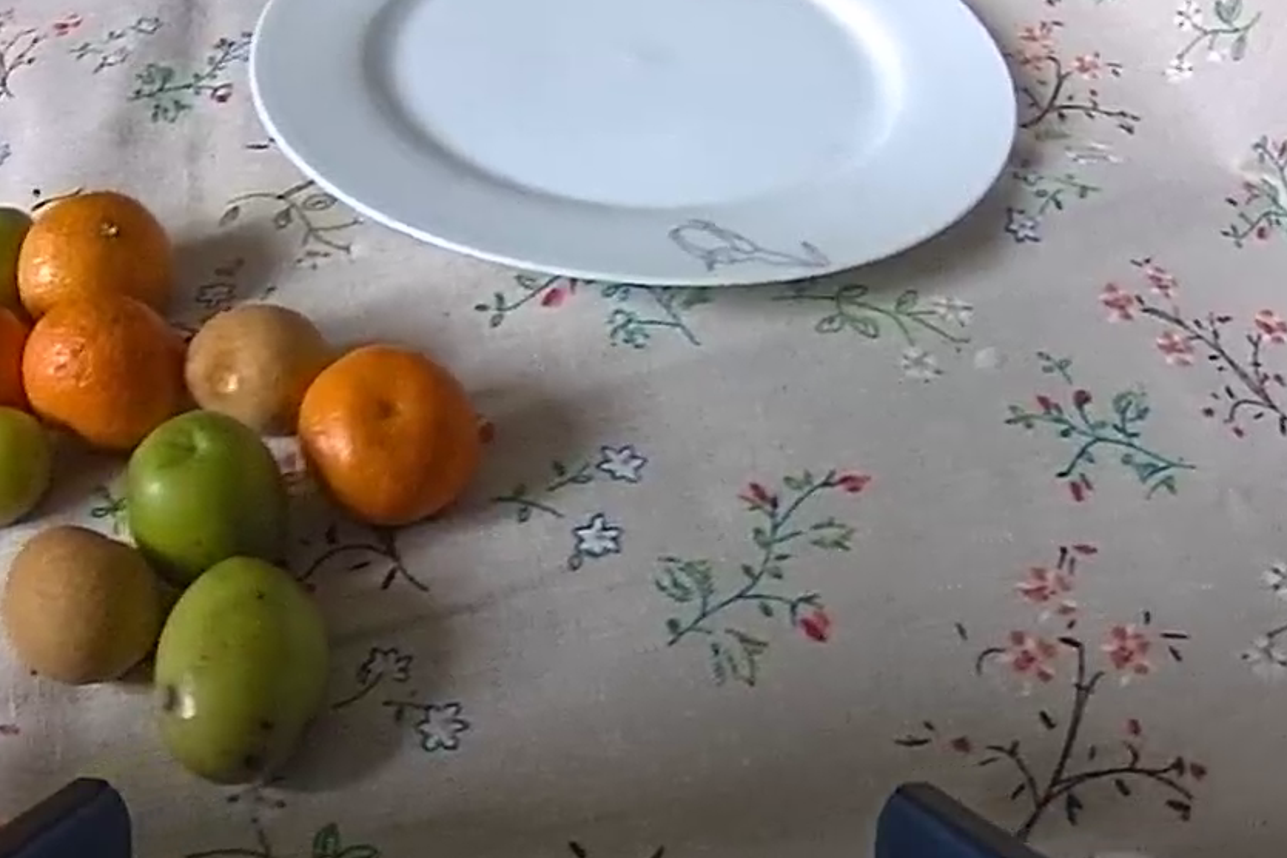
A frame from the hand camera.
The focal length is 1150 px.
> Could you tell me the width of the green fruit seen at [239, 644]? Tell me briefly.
Maybe 0.027 m.
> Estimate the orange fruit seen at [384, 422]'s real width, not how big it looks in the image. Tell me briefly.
About 0.030 m across.
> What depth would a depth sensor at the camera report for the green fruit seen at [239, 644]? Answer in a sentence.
I'd say 0.173 m.
